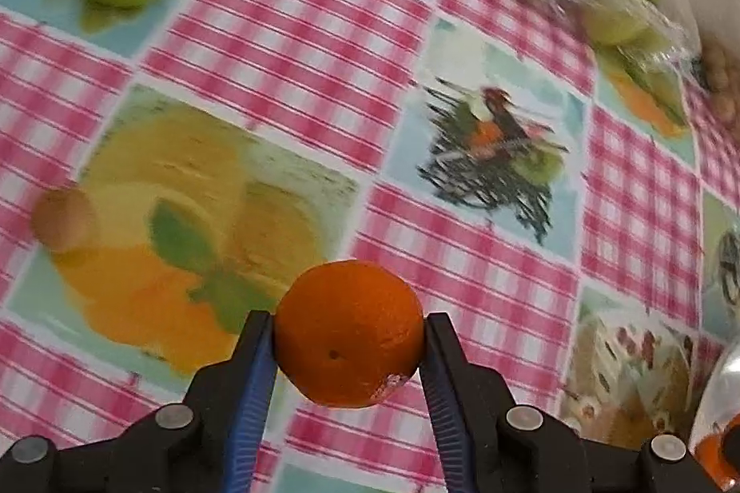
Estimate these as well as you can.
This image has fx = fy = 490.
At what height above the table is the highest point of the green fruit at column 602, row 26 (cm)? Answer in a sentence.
It reaches 4.3 centimeters.
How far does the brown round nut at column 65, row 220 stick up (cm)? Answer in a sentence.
Its top is 2.1 centimeters up.
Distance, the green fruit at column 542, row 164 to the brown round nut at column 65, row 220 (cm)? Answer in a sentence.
That's roughly 23.9 centimeters.
